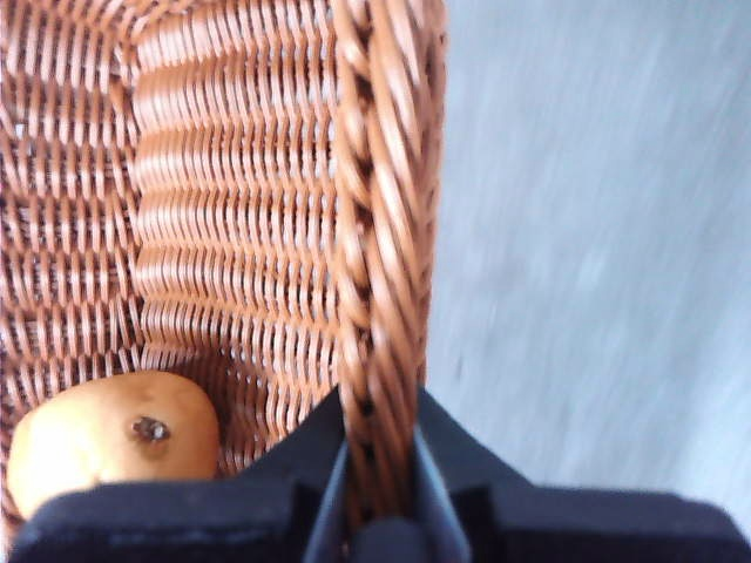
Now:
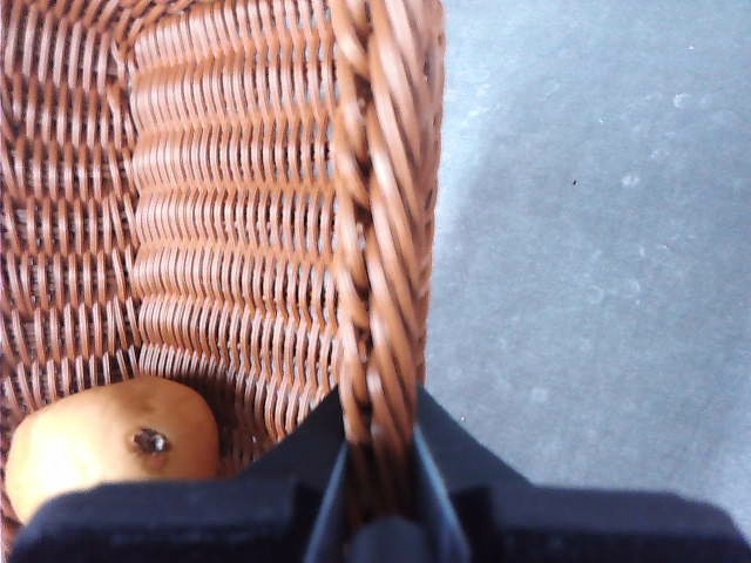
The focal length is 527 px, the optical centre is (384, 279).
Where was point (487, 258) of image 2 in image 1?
[497, 111]
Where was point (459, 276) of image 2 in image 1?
[463, 143]
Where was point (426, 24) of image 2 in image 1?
moved
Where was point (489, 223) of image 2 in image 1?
[494, 62]
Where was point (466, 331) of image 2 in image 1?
[482, 214]
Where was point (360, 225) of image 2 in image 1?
moved
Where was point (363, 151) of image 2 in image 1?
moved
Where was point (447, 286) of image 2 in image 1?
[450, 160]
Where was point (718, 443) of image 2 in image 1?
out of view
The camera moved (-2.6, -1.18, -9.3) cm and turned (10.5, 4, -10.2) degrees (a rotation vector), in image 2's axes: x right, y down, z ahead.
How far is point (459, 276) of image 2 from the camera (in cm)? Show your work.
Match in image 1: (463, 143)
Lens distortion: small
With the camera's turn undone = (463, 143) rotated by (-10.5, -4, 10.2) degrees = (438, 255)
Shift in x = 438 − 459 = -21 px
Pixels from centre = 438 − 384 = 54 px
Depth = (focal length × move right − pixels from centre × move ahead) ÷ shift = (527 × (-2.6) − 54 × (-9.3)) ÷ (-21) = (-1370.2 − (-502.2)) ÷ (-21) = -868 ÷ (-21) = 41.3 cm
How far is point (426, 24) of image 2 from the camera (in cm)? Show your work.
Match in image 1: it moved, so can't triangulate
Depth ≈ 8.8 cm
